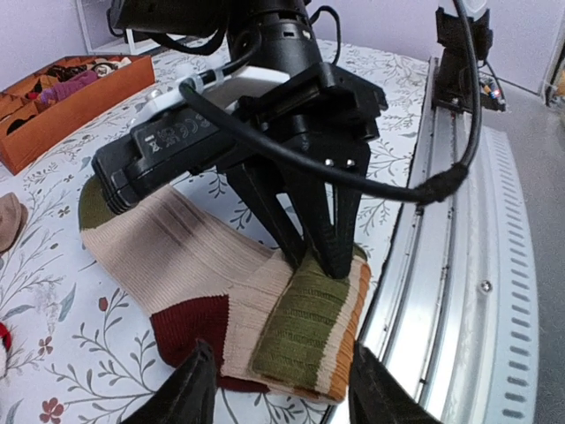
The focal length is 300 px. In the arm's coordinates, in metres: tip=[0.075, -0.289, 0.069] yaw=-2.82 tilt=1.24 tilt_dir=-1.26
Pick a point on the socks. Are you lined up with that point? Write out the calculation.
Socks: at (190, 256)
Spot straight below the gripper: (278, 384)
Error right in the picture ≈ -0.059 m
Error up in the picture ≈ 0.086 m
Picture right, in the arm's axes = (cos(yaw), sin(yaw)) = (cos(-2.82), sin(-2.82)) = (-0.949, -0.316)
Picture up, in the arm's axes = (-sin(yaw), cos(yaw)) = (0.316, -0.949)
Move = error right · picture right + error up · picture up = -0.059 · (-0.949, -0.316) + 0.086 · (0.316, -0.949) = (0.083, -0.063) m
Goal = tip + move = (0.075, -0.289) + (0.083, -0.063) = (0.158, -0.352) m
Distance to move = √(0.083² + (-0.063)²) = 0.104 m
Lined up (within 0.02 m)? 0.104 ≥ 0.02, so no
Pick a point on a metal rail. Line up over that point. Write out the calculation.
Metal rail: at (459, 265)
Spot straight below the gripper: (278, 384)
Error right in the picture ≈ 0.133 m
Error up in the picture ≈ 0.076 m
Picture right, in the arm's axes = (cos(yaw), sin(yaw)) = (cos(-2.82), sin(-2.82)) = (-0.949, -0.316)
Picture up, in the arm's axes = (-sin(yaw), cos(yaw)) = (0.316, -0.949)
Move = error right · picture right + error up · picture up = 0.133 · (-0.949, -0.316) + 0.076 · (0.316, -0.949) = (-0.102, -0.114) m
Goal = tip + move = (0.075, -0.289) + (-0.102, -0.114) = (-0.027, -0.403) m
Distance to move = √((-0.102)² + (-0.114)²) = 0.153 m
Lined up already (within 0.02 m)? 0.153 ≥ 0.02, so no
